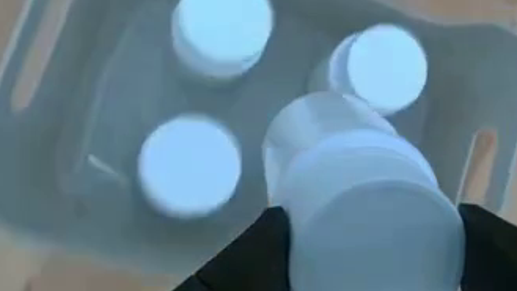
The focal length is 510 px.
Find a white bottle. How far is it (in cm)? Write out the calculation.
Pixel: (220, 19)
Edge pixels: (177, 3), (265, 46)
Size in the image = sqrt((265 - 177)^2 + (46 - 3)^2) = 98 px
Real size ≈ 3.7 cm
Depth = focal length * real size / size in the image = 510 * 3.7 / 98 = 19.3 cm
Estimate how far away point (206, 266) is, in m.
0.078
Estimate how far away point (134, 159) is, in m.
0.255
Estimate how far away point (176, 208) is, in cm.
19.1
